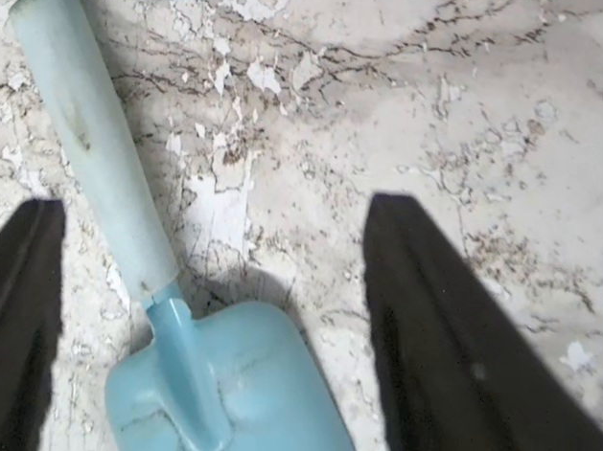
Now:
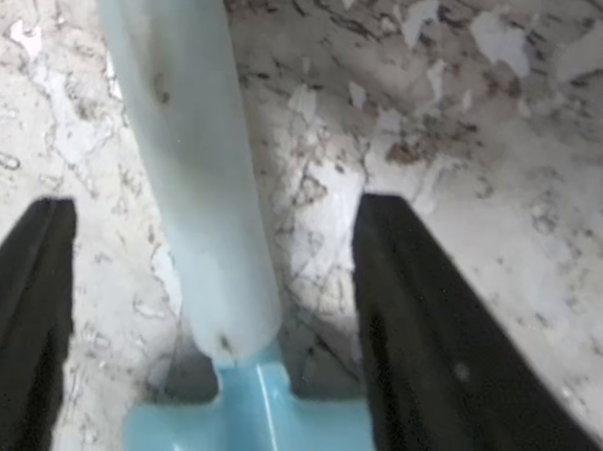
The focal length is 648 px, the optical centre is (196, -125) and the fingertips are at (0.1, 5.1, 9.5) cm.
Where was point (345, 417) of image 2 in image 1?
[222, 318]
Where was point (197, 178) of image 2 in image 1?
[112, 189]
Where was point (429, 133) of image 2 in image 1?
[241, 140]
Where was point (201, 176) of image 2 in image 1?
[115, 188]
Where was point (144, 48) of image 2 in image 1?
[73, 122]
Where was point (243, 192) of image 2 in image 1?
[140, 195]
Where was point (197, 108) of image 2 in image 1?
[108, 150]
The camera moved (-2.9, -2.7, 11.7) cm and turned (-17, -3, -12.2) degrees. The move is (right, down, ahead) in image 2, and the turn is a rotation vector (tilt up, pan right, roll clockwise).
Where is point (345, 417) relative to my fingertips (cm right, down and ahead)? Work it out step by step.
Match in image 1: (222, 318)
Lens distortion: small
Without the rotation = (222, 318) rotated by (17, 3, 12.2) degrees = (187, 78)
Parallax in y = 78 - 417 = -339 px
Pixels from centre = 78 - (-125) = 203 px
Depth = (focal length × move down - pixels from centre × move ahead) / parallax = (648 × (-2.7) - 203 × 11.7) / (-339) = (-1749.6 - 2375.1) / (-339) = -4124.7 / (-339) = 12.2 cm
Right of the camera ≈ 2.8 cm
Down from the camera ≈ 9.6 cm
From the fingertips = (right, down, depth) - fingertips = (2.8, 9.6, 12.2) - (0.1, 5.1, 9.5) = (2.7, 4.5, 2.7) cm
Between the fingers? no
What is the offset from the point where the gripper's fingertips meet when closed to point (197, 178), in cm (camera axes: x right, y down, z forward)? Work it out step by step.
Match in image 1: (112, 189)
Lens distortion: small
Without the rotation = (112, 189) rotated by (17, 3, 12.2) degrees = (113, -43)
Parallax in y = -43 - 178 = -221 px
Pixels from centre = -43 - (-125) = 82 px
Depth = (focal length × move down - pixels from centre × move ahead) / parallax = (648 × (-2.7) - 82 × 11.7) / (-221) = (-1749.6 - 959.4) / (-221) = -2709 / (-221) = 12.3 cm
Right of the camera ≈ 0.0 cm
Down from the camera ≈ 5.4 cm
From the fingertips = (right, down, depth) - fingertips = (0.0, 5.4, 12.3) - (0.1, 5.1, 9.5) = (-0.1, 0.3, 2.8) cm
Between the fingers? no
